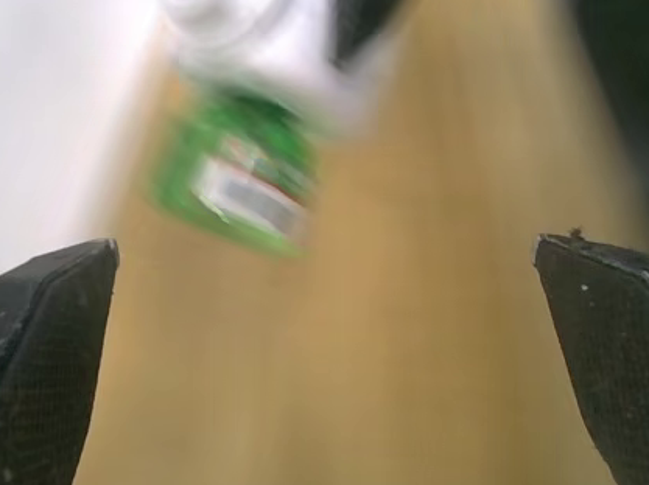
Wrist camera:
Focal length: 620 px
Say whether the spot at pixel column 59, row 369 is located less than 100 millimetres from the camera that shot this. yes
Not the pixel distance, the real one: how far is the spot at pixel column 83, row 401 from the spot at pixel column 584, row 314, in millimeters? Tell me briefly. approx 71 millimetres
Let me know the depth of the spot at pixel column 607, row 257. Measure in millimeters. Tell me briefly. Depth: 85 millimetres.
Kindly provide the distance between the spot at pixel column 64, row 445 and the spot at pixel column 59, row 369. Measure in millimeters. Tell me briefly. About 10 millimetres.
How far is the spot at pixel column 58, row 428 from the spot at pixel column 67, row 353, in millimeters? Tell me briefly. About 9 millimetres, straight-line.
